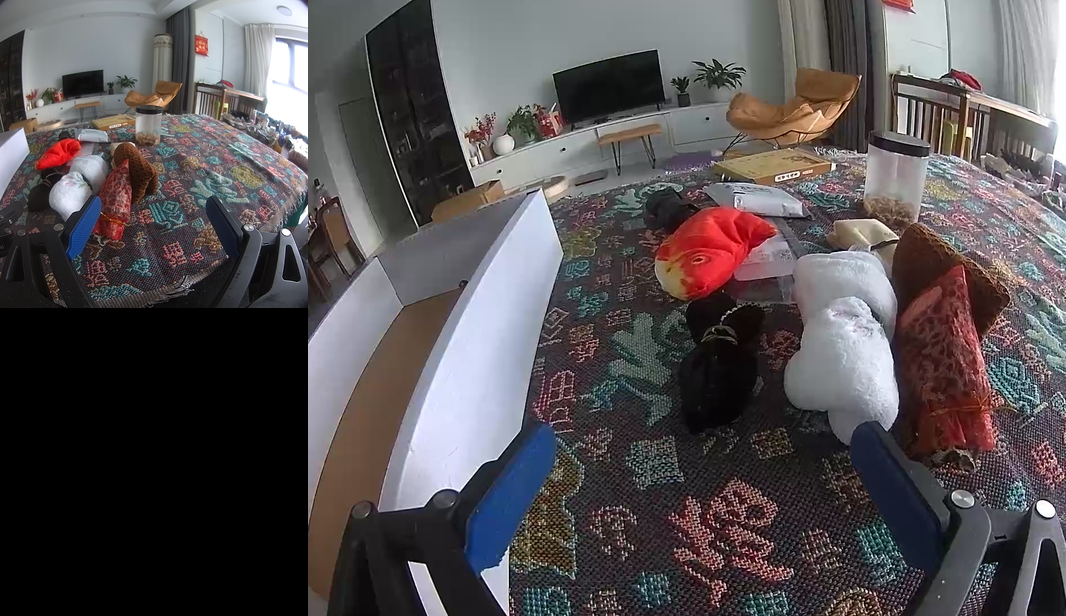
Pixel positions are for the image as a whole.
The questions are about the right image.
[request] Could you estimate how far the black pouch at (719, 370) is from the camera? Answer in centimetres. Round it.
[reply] About 22 cm.
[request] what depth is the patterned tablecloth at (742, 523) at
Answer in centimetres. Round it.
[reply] About 17 cm.
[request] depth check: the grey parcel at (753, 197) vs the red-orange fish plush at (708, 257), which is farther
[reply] The grey parcel.
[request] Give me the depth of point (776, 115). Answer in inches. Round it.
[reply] About 73 in.
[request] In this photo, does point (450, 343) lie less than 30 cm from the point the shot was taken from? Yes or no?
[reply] Yes.
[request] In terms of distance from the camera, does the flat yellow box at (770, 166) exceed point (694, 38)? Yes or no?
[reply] No.
